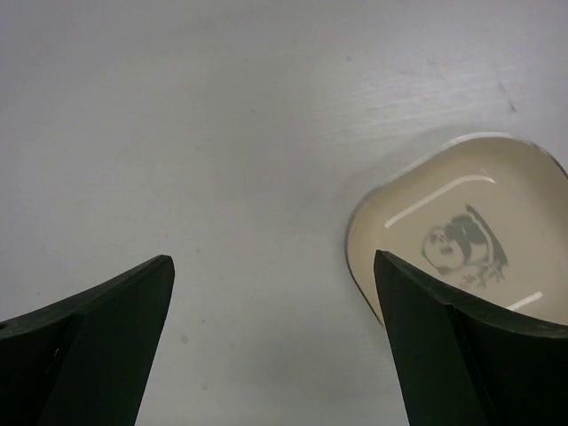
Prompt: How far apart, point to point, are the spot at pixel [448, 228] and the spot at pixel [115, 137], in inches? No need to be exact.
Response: roughly 12 in

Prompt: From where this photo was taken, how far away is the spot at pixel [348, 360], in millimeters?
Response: roughly 280 mm

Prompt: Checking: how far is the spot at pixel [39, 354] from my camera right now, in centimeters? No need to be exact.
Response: roughly 7 cm

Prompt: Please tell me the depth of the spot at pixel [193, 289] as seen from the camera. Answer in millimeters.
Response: roughly 314 mm

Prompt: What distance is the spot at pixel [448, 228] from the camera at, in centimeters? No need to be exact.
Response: roughly 26 cm

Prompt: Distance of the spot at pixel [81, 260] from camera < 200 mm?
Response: no

